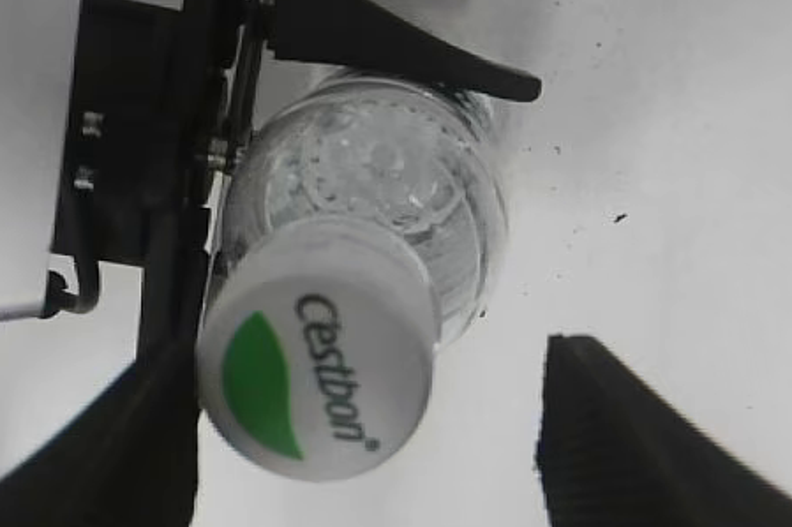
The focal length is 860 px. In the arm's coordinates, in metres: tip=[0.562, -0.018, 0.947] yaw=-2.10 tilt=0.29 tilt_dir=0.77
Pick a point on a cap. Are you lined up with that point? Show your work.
Cap: pixel (318, 369)
Spot straight below the gripper: (372, 402)
Error right in the image ≈ -0.005 m
Error up in the image ≈ 0.009 m
Image right, in the arm's axes = (cos(yaw), sin(yaw)) = (cos(-2.10), sin(-2.10)) = (-0.505, -0.863)
Image up, in the arm's axes = (-sin(yaw), cos(yaw)) = (0.863, -0.505)
Move = error right × image right + error up × image up = -0.005 × (-0.505, -0.863) + 0.009 × (0.863, -0.505) = (0.010, 0.000) m
Goal = tip + move = (0.562, -0.018) + (0.010, 0.000) = (0.572, -0.018) m
Distance to move = √(0.010² + 0.000²) = 0.010 m
Lined up (within 0.02 m)? 0.010 < 0.02, so yes
